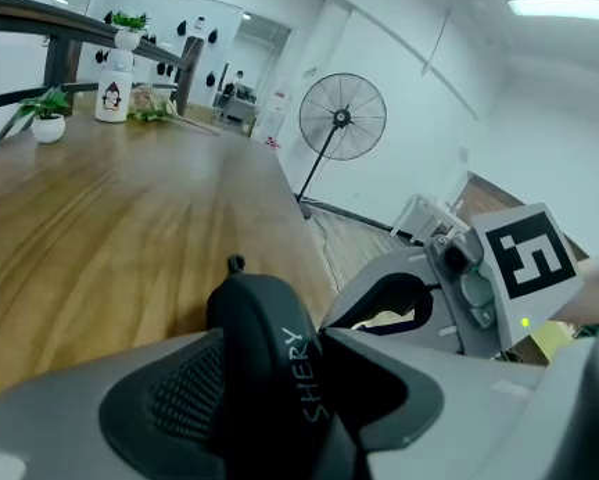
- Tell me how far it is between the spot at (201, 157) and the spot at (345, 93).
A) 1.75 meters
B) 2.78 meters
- A
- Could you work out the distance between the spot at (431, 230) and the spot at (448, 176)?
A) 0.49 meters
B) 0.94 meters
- B
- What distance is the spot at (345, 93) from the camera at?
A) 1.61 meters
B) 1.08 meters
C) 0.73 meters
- A
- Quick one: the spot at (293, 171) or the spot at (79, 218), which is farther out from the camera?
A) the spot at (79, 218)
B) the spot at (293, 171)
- B
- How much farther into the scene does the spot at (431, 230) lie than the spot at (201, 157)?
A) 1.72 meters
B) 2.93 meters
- B
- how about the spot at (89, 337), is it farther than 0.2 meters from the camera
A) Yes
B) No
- B
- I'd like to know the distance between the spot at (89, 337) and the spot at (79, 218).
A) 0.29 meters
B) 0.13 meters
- B
